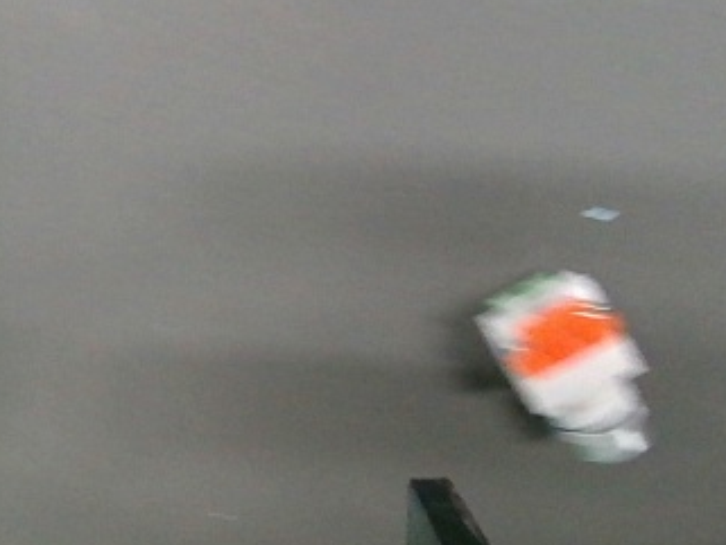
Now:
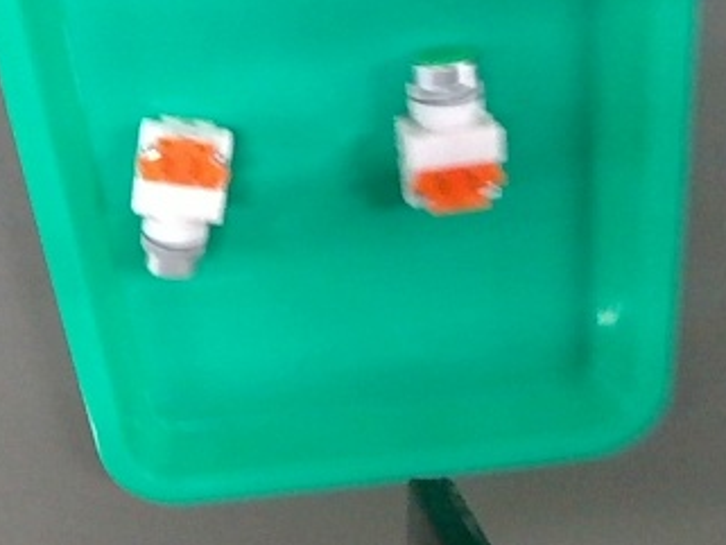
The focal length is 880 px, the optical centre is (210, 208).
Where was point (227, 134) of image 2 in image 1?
out of view
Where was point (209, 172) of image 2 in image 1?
out of view
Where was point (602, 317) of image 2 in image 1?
out of view
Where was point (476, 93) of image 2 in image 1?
out of view
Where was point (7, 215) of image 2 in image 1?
out of view
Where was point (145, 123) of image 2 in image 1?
out of view
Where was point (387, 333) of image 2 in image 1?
out of view
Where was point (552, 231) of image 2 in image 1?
out of view
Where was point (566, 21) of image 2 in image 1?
out of view
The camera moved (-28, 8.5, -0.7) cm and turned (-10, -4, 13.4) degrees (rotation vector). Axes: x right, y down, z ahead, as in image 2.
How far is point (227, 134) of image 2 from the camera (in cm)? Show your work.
In image 1: out of view, so can't triangulate
Depth by eye ≈ 36.2 cm
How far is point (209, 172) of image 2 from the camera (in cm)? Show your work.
In image 1: out of view, so can't triangulate
Depth by eye ≈ 35.7 cm
